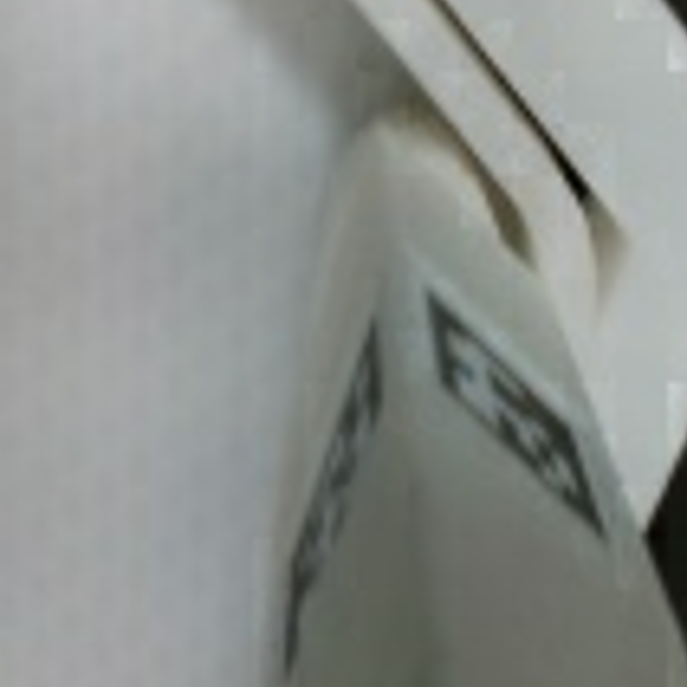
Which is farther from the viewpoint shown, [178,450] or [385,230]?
[178,450]

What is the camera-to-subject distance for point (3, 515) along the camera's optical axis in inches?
8.11

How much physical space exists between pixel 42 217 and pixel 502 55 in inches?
3.45

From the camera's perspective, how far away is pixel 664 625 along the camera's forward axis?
0.099m

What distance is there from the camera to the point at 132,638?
0.210 m

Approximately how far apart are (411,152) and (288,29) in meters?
0.034

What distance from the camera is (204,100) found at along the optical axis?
0.634 ft

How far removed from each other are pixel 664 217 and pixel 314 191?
0.215 feet

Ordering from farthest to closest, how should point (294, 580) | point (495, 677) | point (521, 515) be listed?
point (294, 580) → point (521, 515) → point (495, 677)

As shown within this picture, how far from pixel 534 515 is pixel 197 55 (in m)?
0.115

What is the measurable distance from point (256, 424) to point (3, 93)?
0.056 metres

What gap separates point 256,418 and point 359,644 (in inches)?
4.81

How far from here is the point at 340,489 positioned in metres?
0.108

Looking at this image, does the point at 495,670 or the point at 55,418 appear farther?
the point at 55,418

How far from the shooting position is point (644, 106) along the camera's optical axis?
166 mm

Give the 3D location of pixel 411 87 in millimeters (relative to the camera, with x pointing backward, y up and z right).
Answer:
(-192, 27, 13)

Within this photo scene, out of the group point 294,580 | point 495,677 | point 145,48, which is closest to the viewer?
point 495,677

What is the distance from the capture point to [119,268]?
19.8 centimetres

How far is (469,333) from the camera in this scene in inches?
4.69

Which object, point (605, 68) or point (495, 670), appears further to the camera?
point (605, 68)

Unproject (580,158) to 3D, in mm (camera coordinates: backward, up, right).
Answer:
(-168, 17, 39)

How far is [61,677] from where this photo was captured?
211 millimetres

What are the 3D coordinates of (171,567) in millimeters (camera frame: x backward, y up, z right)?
(-207, -25, -33)
